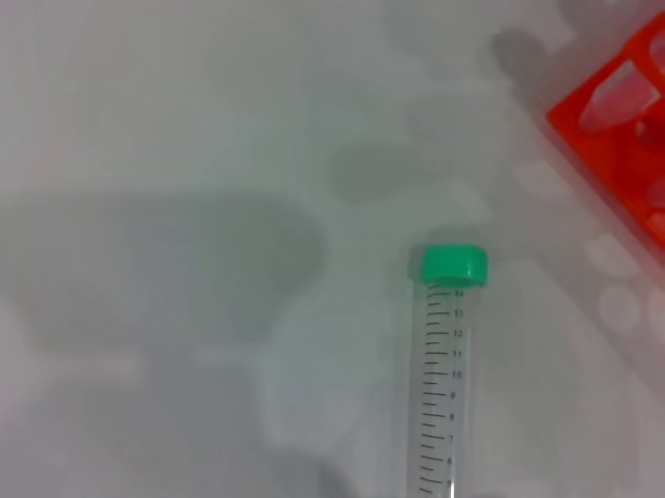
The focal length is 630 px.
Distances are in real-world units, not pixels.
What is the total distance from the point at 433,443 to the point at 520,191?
98mm

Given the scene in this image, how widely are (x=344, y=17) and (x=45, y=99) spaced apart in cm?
11.2

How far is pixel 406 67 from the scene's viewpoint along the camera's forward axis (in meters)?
0.243

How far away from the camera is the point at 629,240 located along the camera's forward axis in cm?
24.3

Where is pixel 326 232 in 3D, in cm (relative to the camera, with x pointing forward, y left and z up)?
(22.3, 0.0, 0.7)

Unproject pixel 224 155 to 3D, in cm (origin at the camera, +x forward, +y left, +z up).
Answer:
(22.3, 3.5, 3.4)

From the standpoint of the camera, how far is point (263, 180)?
0.223m

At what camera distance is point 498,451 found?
0.216 m

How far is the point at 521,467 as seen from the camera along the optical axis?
8.53 inches

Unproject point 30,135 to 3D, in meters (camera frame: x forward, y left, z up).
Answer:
(0.213, 0.098, 0.039)

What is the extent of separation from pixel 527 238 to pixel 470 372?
0.182 ft

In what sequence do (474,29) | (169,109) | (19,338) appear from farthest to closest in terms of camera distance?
(474,29) > (169,109) > (19,338)

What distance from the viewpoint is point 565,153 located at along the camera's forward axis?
24.6 centimetres

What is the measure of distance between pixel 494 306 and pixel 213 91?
4.98 inches

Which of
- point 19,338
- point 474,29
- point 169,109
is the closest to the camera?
point 19,338

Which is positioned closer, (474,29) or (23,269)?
(23,269)

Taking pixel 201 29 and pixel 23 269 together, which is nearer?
pixel 23 269

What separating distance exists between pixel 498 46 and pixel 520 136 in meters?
0.038

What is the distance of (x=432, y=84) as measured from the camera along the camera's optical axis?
0.798 ft

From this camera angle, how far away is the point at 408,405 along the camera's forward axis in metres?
0.214

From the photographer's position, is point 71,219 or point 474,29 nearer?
point 71,219

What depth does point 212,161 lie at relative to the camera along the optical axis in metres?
0.221

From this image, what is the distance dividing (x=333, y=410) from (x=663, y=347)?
0.413ft
